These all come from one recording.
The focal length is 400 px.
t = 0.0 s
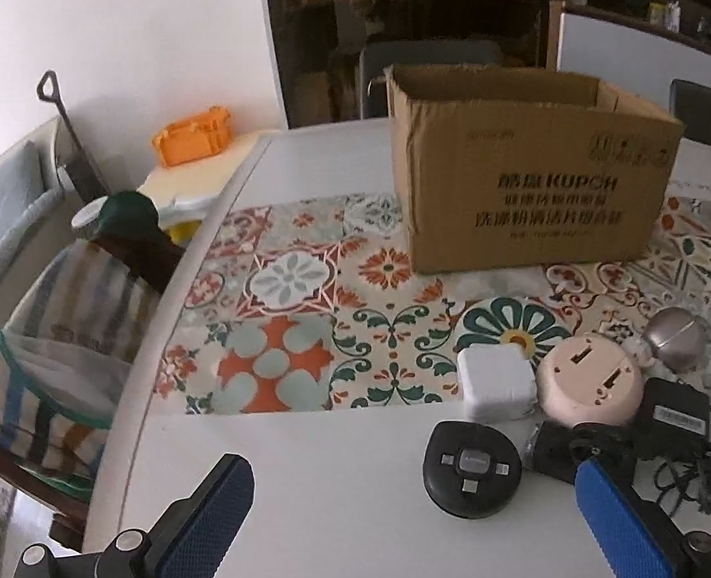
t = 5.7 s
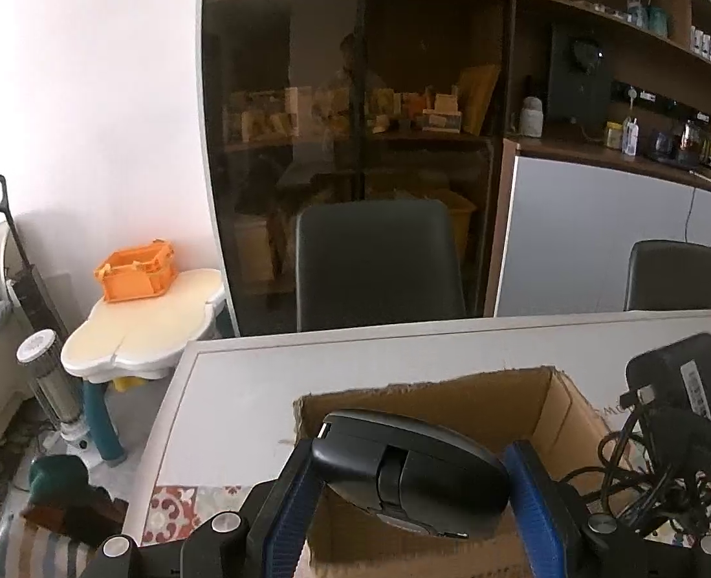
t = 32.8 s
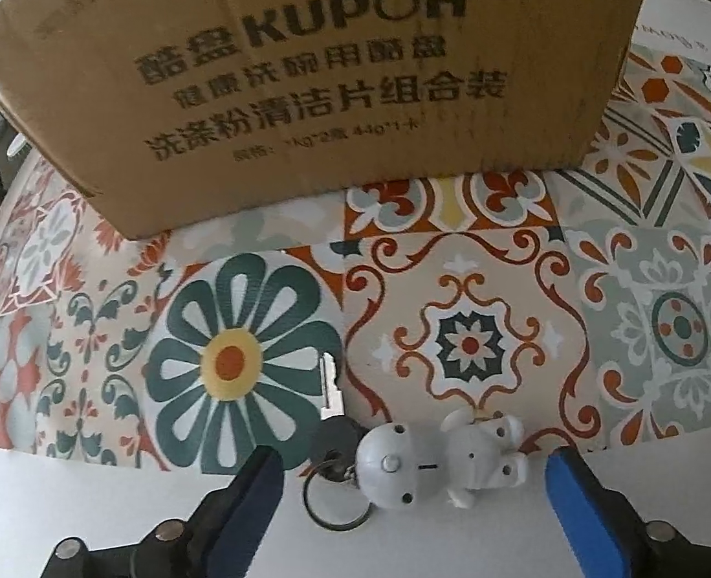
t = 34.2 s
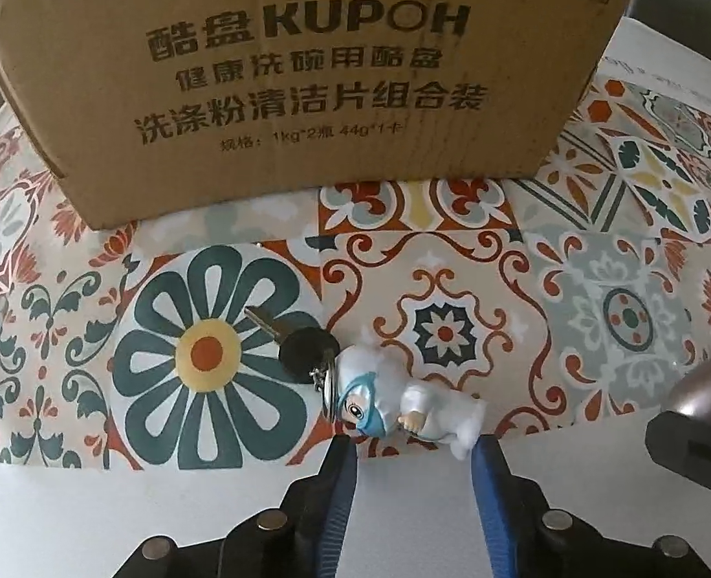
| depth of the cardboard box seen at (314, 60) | 4.7 inches |
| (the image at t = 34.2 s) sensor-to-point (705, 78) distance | 14.3 inches |
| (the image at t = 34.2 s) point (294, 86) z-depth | 5.1 inches |
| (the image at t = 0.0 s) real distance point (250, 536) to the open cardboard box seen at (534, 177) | 12.1 inches |
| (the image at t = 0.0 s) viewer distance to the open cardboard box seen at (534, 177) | 10.5 inches |
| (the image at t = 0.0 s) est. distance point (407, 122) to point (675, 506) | 11.4 inches |
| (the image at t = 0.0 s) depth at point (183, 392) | 11.1 inches |
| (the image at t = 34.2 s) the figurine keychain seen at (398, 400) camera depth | 4.5 inches |
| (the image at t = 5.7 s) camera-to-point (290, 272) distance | 51.6 inches |
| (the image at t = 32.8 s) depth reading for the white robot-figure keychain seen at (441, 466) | 3.8 inches |
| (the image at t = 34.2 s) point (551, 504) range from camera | 4.5 inches |
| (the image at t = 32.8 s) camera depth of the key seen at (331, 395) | 5.3 inches |
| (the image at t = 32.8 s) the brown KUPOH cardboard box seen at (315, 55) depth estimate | 4.4 inches |
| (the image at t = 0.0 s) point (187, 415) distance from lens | 10.5 inches |
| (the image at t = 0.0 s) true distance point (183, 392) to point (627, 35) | 53.5 inches |
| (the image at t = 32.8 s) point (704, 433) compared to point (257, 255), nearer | Point (704, 433) |
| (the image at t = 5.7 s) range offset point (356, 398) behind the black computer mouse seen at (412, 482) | 8.6 inches |
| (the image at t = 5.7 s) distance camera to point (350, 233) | 35.9 inches |
